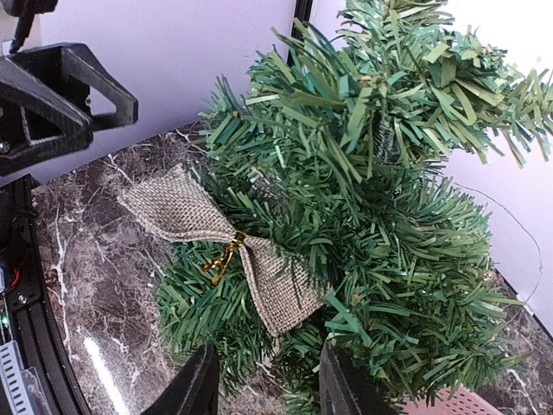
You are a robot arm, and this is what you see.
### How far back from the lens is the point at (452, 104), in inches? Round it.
Estimated at 3 inches.

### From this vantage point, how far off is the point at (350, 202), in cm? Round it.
It's roughly 13 centimetres from the lens.

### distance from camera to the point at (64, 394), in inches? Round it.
Depth: 11 inches.

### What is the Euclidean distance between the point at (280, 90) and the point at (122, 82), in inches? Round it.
My estimate is 22 inches.

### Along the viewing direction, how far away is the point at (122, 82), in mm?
Looks like 520 millimetres.

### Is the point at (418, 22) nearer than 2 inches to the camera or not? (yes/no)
no

